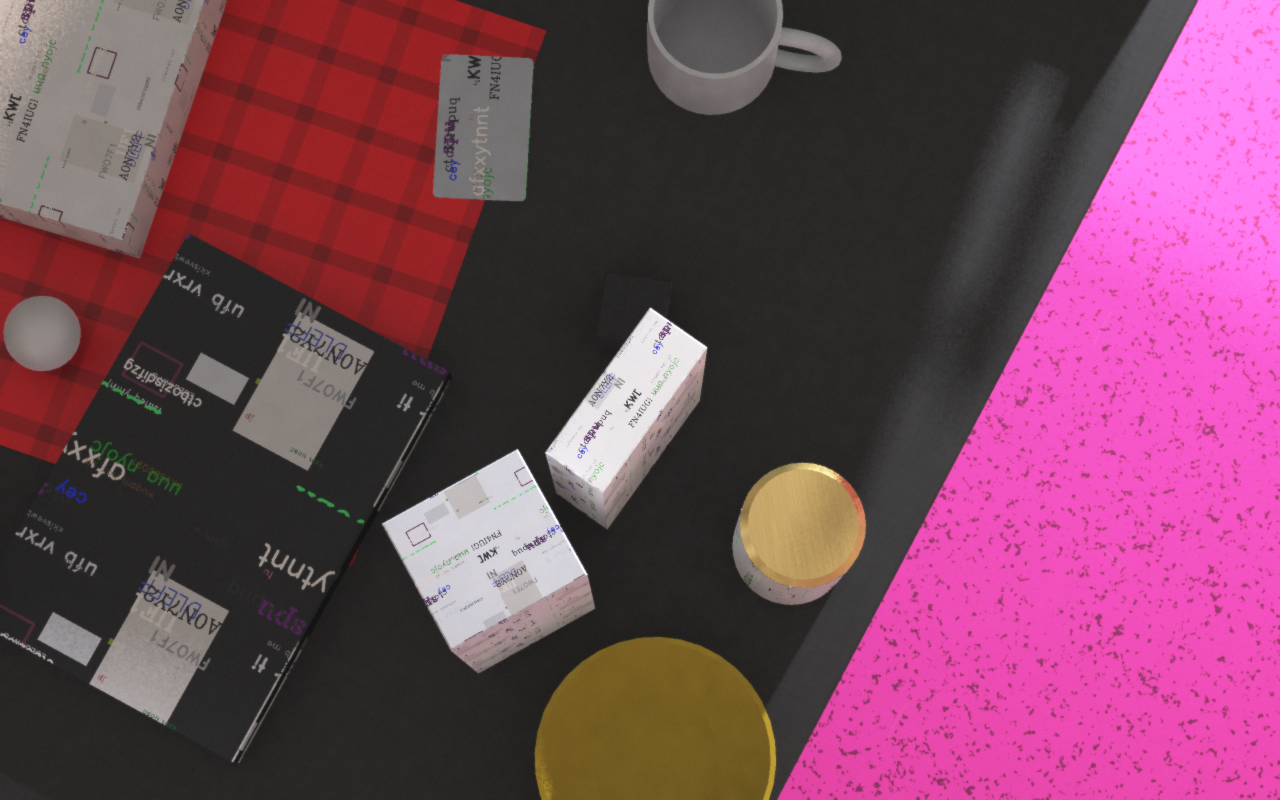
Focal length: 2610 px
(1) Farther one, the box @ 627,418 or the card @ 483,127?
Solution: the card
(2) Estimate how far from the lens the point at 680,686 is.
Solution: 4.8 ft
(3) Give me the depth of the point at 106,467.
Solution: 4.8 ft
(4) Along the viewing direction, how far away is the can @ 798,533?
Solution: 4.5 ft
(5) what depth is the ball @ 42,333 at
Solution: 4.8 ft
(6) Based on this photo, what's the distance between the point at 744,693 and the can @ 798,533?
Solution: 0.4 ft
